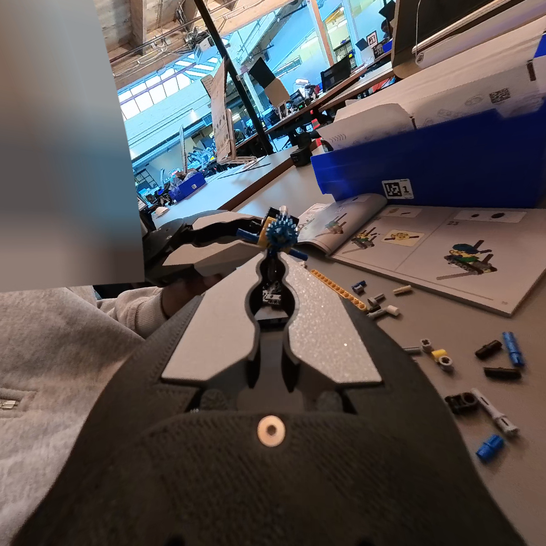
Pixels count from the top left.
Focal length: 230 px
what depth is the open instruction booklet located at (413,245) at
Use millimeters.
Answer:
It's roughly 258 millimeters from the lens.
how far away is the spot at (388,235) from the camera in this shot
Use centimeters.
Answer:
Roughly 29.2 centimeters.
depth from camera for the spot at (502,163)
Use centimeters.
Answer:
Close to 20.9 centimeters.
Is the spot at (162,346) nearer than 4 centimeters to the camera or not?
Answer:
nope
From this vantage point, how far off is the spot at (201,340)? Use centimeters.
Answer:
The depth is 7.5 centimeters.
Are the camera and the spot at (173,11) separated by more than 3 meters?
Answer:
yep
